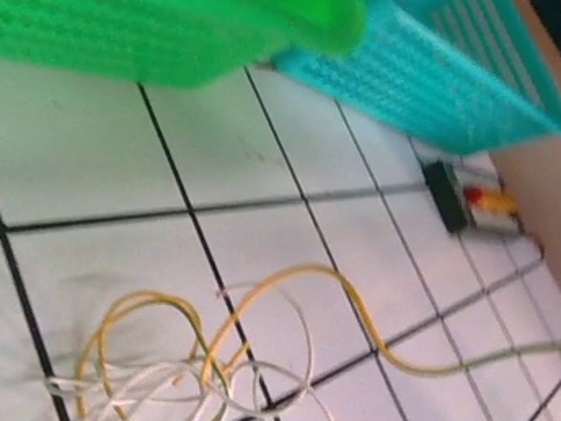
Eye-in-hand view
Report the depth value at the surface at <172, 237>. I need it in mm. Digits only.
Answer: 300
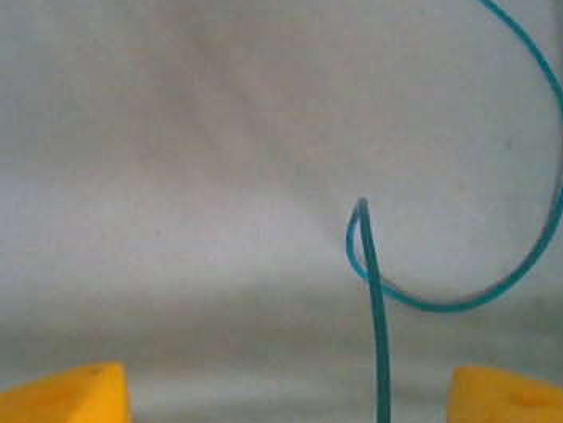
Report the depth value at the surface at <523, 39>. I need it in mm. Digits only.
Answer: 180
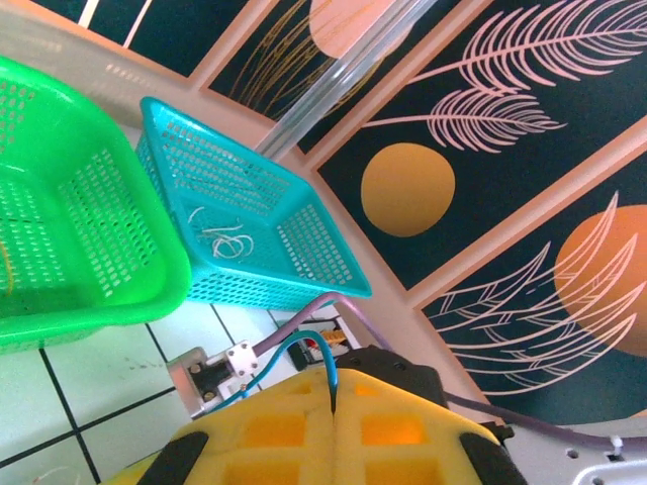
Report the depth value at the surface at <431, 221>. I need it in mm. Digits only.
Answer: 736
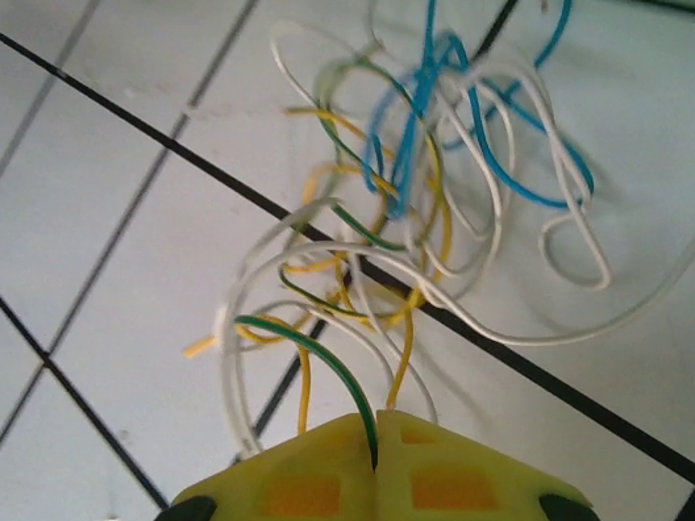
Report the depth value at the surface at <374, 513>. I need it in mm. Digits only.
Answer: 61
